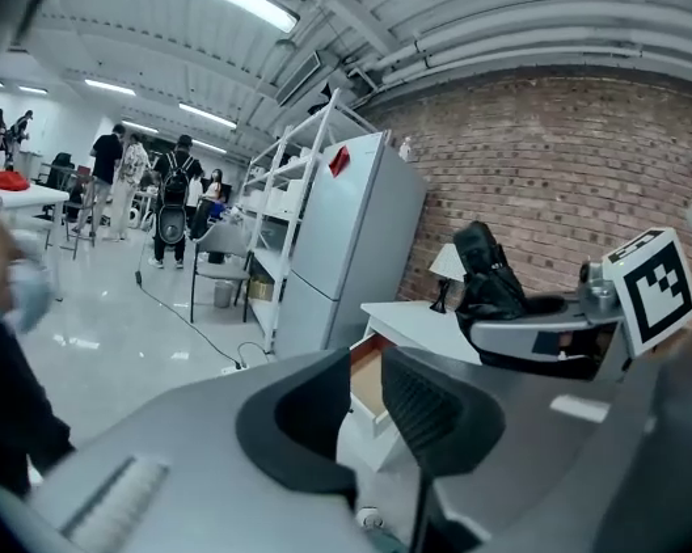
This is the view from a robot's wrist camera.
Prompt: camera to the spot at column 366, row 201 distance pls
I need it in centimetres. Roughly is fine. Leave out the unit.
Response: 87

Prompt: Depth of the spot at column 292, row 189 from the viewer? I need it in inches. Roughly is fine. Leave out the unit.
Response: 55

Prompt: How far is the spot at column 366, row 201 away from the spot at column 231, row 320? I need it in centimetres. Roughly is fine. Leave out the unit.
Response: 161

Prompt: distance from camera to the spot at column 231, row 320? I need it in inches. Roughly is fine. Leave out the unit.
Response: 68

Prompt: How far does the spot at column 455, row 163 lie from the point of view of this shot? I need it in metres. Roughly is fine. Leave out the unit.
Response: 1.08

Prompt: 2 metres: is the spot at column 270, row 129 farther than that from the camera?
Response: yes

